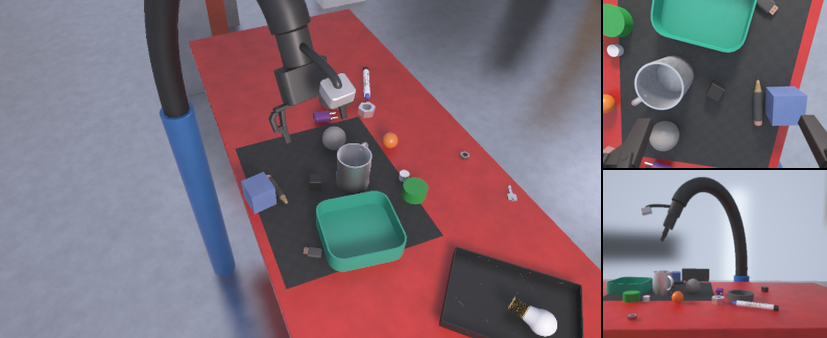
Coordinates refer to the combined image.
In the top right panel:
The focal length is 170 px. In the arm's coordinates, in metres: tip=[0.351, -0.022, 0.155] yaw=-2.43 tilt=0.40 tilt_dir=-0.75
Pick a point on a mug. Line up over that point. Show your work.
Mug: at (663, 82)
Spot straight below the gripper: (724, 69)
Offset right in the picture ≈ -0.119 m
Offset up in the picture ≈ -0.024 m
Picture right, in the arm's axes = (cos(yaw), sin(yaw)) = (cos(-2.43), sin(-2.43)) = (-0.757, -0.653)
Picture up, in the arm's axes = (-sin(yaw), cos(yaw)) = (0.653, -0.757)
Move = offset right * picture right + offset up * picture up = -0.119 * (-0.757, -0.653) + (-0.024) * (0.653, -0.757) = (0.074, 0.096) m
New position = tip + move = (0.351, -0.022) + (0.074, 0.096) = (0.425, 0.074) m
Distance to move = sqrt(0.074^2 + 0.096^2) = 0.121 m
Lined up before the move (within 0.02 m)? 0.121 >= 0.02, so no
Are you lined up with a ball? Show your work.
Ball: at (664, 136)
Spot straight below the gripper: (724, 69)
Offset right in the picture ≈ -0.110 m
Offset up in the picture ≈ -0.111 m
Picture right, in the arm's axes = (cos(yaw), sin(yaw)) = (cos(-2.43), sin(-2.43)) = (-0.757, -0.653)
Picture up, in the arm's axes = (-sin(yaw), cos(yaw)) = (0.653, -0.757)
Move = offset right * picture right + offset up * picture up = -0.110 * (-0.757, -0.653) + (-0.111) * (0.653, -0.757) = (0.011, 0.156) m
New position = tip + move = (0.351, -0.022) + (0.011, 0.156) = (0.362, 0.134) m
Distance to move = sqrt(0.011^2 + 0.156^2) = 0.156 m
Lined up (within 0.02 m)? 0.156 >= 0.02, so no
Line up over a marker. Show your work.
Marker: at (757, 104)
Spot straight below the gripper: (724, 69)
Offset right in the picture ≈ 0.062 m
Offset up in the picture ≈ -0.065 m
Picture right, in the arm's axes = (cos(yaw), sin(yaw)) = (cos(-2.43), sin(-2.43)) = (-0.757, -0.653)
Picture up, in the arm's axes = (-sin(yaw), cos(yaw)) = (0.653, -0.757)
Move = offset right * picture right + offset up * picture up = 0.062 * (-0.757, -0.653) + (-0.065) * (0.653, -0.757) = (-0.089, 0.009) m
New position = tip + move = (0.351, -0.022) + (-0.089, 0.009) = (0.262, -0.013) m
Distance to move = sqrt((-0.089)^2 + 0.009^2) = 0.089 m
Lined up before the move (within 0.02 m)? 0.089 >= 0.02, so no
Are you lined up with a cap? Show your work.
Cap: at (615, 50)
Spot straight below the gripper: (724, 69)
Offset right in the picture ≈ -0.196 m
Offset up in the picture ≈ 0.041 m
Picture right, in the arm's axes = (cos(yaw), sin(yaw)) = (cos(-2.43), sin(-2.43)) = (-0.757, -0.653)
Picture up, in the arm's axes = (-sin(yaw), cos(yaw)) = (0.653, -0.757)
Move = offset right * picture right + offset up * picture up = -0.196 * (-0.757, -0.653) + 0.041 * (0.653, -0.757) = (0.175, 0.097) m
New position = tip + move = (0.351, -0.022) + (0.175, 0.097) = (0.526, 0.075) m
Distance to move = sqrt(0.175^2 + 0.097^2) = 0.200 m
Lined up (within 0.02 m)? 0.200 >= 0.02, so no
